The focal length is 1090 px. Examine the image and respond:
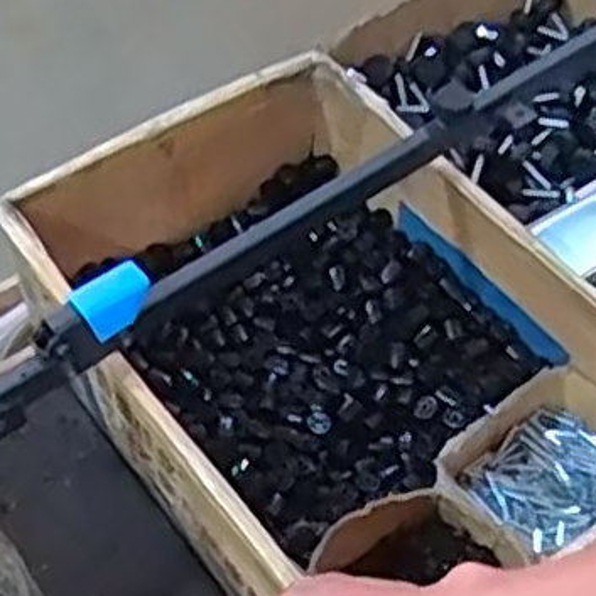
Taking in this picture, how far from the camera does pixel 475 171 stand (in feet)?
3.583

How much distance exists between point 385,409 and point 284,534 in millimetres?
149

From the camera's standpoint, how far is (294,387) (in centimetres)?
98.0

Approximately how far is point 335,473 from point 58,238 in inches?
12.64

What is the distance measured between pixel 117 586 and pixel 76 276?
0.285 m

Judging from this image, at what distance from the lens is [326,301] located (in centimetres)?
101.2

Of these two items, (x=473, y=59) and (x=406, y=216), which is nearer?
(x=406, y=216)

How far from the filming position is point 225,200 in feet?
3.666

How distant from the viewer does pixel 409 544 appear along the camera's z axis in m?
0.878

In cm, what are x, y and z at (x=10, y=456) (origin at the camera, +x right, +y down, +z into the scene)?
(-25.3, 14.0, 95.2)

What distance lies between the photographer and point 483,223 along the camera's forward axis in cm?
92.8

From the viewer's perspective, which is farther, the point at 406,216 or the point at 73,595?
the point at 406,216

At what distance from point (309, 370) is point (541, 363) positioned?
0.204 metres

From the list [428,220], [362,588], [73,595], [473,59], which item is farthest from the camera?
[473,59]

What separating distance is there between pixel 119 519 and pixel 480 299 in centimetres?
37.7

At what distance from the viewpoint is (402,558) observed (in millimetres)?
884

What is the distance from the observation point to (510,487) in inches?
35.80

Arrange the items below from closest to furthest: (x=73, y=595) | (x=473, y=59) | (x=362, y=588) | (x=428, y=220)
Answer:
(x=362, y=588), (x=73, y=595), (x=428, y=220), (x=473, y=59)

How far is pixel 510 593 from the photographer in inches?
20.58

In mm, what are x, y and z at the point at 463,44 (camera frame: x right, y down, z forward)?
(180, -273, 1232)

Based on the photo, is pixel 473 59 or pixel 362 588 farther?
pixel 473 59

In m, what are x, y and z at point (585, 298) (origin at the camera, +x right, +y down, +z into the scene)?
(0.223, 0.001, 0.858)

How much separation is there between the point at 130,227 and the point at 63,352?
331mm
